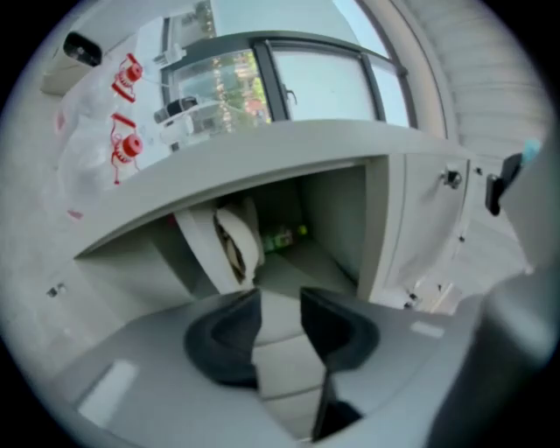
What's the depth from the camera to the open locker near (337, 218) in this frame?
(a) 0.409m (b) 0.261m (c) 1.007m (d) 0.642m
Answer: b
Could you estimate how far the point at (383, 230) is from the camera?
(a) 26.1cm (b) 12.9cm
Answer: b
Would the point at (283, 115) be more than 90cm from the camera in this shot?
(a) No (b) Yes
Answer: a
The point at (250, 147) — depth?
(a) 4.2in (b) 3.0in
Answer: b
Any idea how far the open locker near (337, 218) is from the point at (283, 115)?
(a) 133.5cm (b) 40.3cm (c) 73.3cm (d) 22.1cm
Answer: c
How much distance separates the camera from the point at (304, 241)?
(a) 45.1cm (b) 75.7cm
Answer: a
